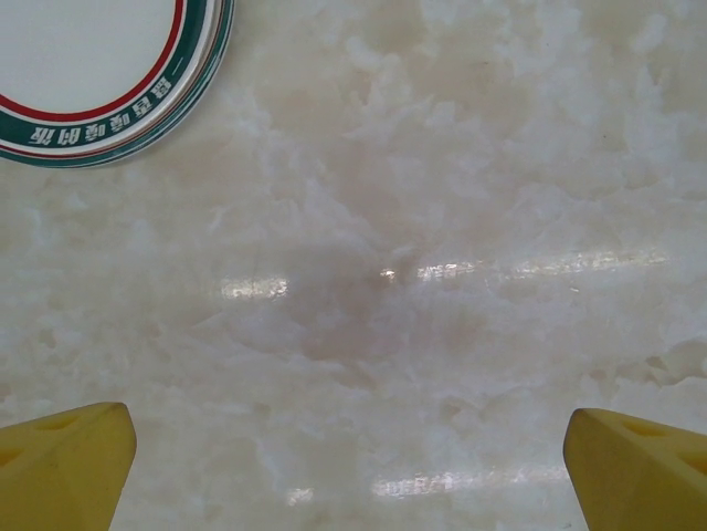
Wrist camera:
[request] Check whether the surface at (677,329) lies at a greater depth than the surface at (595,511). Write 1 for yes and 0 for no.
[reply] 1
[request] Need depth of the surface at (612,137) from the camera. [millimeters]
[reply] Depth: 264 millimeters.
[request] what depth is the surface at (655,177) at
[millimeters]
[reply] 265 millimeters.
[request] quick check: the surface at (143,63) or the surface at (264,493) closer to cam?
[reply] The surface at (143,63) is closer.
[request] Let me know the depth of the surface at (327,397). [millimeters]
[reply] Its depth is about 279 millimeters.
